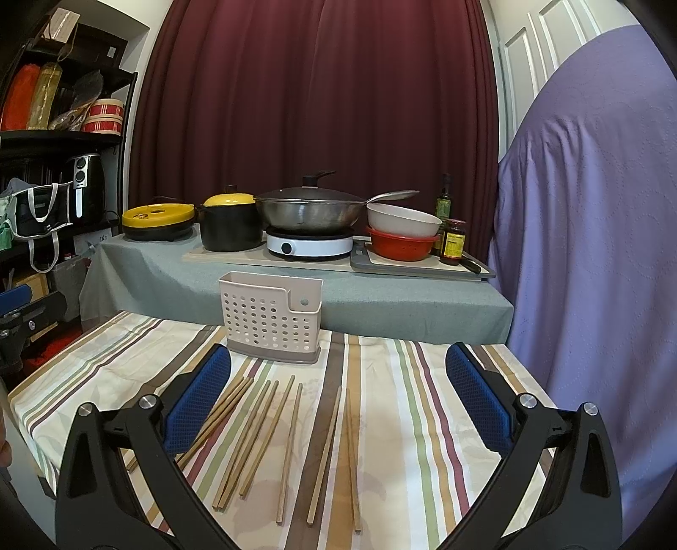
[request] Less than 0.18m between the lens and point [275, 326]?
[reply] No
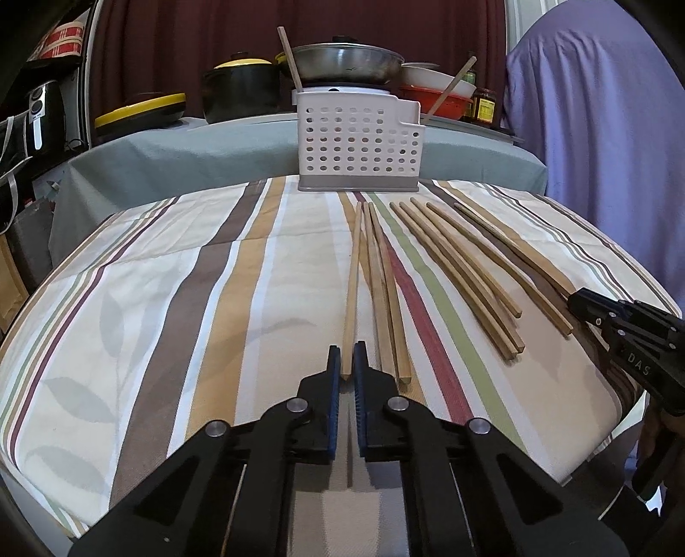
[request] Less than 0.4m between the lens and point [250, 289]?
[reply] Yes
